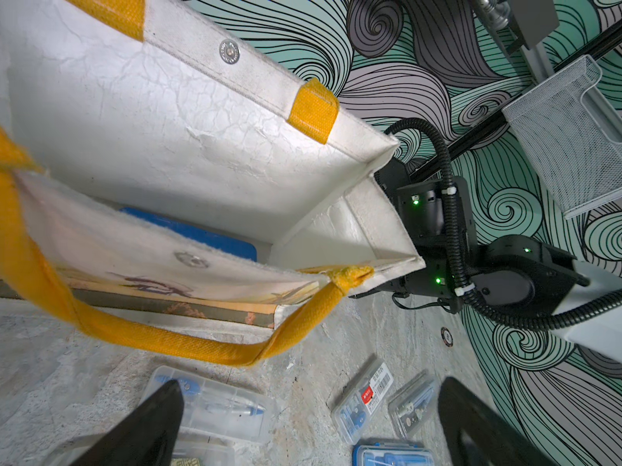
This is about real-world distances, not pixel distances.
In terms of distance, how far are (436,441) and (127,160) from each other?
0.566 m

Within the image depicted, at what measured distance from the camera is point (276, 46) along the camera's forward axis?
453mm

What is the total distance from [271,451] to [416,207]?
287 mm

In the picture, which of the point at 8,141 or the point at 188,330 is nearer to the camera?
the point at 8,141

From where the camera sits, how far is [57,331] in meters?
0.219

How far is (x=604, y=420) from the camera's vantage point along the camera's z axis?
509 millimetres

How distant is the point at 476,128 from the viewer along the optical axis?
2.382ft

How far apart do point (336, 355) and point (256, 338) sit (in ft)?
0.430

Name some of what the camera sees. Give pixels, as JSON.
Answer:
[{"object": "blue box", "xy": [189, 233]}]

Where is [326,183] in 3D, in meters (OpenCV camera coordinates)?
(0.015, -0.044, 0.253)

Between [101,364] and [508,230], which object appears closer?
[101,364]

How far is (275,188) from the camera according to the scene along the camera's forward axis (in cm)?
26.2

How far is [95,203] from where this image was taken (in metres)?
0.091

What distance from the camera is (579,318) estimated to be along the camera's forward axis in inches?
8.07

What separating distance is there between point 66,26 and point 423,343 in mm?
612

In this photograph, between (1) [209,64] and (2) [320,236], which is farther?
(2) [320,236]

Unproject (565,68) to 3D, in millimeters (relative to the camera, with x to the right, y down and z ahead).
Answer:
(519, -316, 539)

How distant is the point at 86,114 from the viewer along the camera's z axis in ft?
0.583
